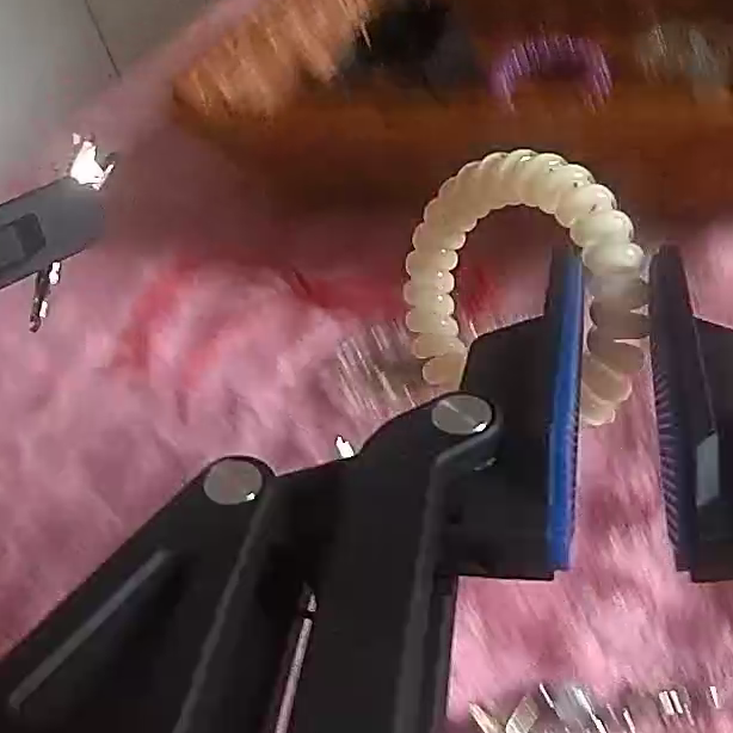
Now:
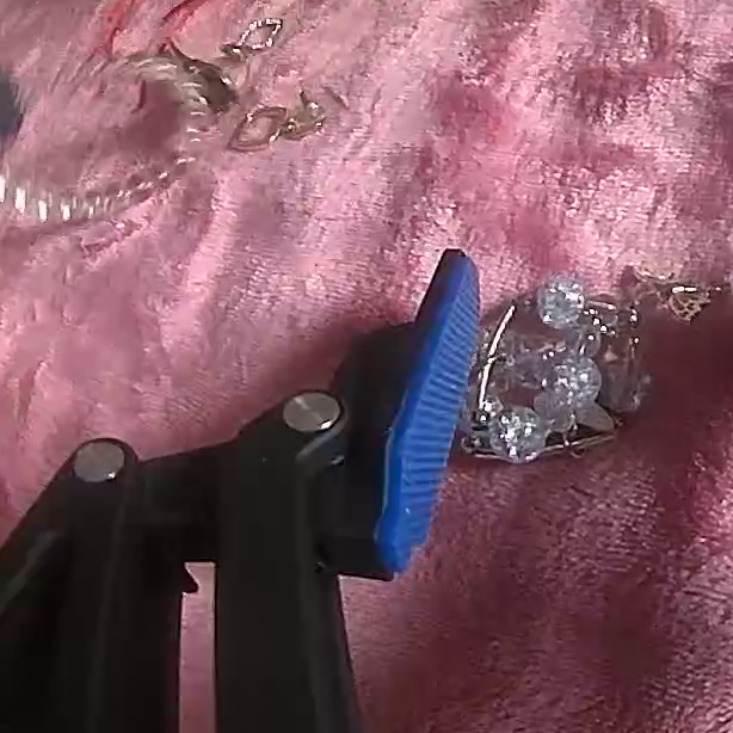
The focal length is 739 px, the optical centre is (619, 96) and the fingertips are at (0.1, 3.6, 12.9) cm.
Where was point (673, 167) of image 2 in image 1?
[667, 598]
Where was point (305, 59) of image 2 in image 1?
[344, 401]
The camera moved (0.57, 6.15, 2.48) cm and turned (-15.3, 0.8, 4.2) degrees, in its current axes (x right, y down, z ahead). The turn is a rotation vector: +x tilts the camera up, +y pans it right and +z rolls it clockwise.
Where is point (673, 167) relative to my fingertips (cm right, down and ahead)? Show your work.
Match in image 1: (667, 598)
Lens distortion: too large to triangulate
Depth ≈ 14.8 cm
Right of the camera = (x - centre x) · depth / focal length = (673 - 619) · 14.8 / 739 = 1.1 cm
Down from the camera = (y - centre y) · depth / focal length = (167 - 96) · 14.8 / 739 = 1.4 cm
Offset = (right, down, depth) - fingertips = (1.1, 1.4, 14.8) - (0.1, 3.6, 12.9) = (1.0, -2.2, 1.9) cm
Would the fingertips close on that exact spot? no
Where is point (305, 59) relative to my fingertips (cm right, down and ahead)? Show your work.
Match in image 1: (344, 401)
Lens distortion: too large to triangulate
Depth ≈ 19.5 cm
Right of the camera ≈ -8.9 cm
Down from the camera ≈ -1.1 cm
Offset = (right, down, depth) - fingertips = (-8.9, -1.1, 19.5) - (0.1, 3.6, 12.9) = (-9.0, -4.7, 6.6) cm
Would the fingertips close on that exact spot? no
